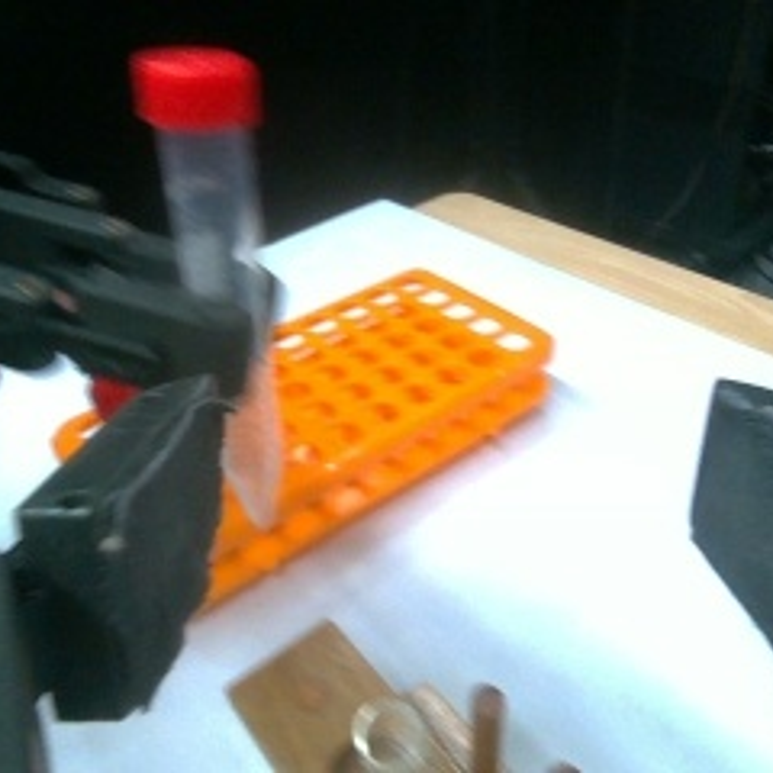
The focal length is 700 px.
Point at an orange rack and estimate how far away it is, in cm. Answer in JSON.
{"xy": [410, 365], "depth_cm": 36.8}
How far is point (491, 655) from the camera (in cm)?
28.3
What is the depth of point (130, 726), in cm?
27.2
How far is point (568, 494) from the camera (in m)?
0.349
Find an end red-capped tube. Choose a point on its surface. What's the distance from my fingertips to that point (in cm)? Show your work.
Where the fingertips would meet: at (443, 439), depth ≈ 11.2 cm
End red-capped tube: at (198, 88), depth ≈ 12.6 cm
Forward = object depth - fingertip depth = 12.6 - 11.2 = 1.4 cm
Right of the fingertips ≈ -4.3 cm
Down from the fingertips ≈ -6.2 cm
Distance = √(forward² + right² + down²) = √(1.4² + (-4.3)² + (-6.2)²) = 7.7 cm
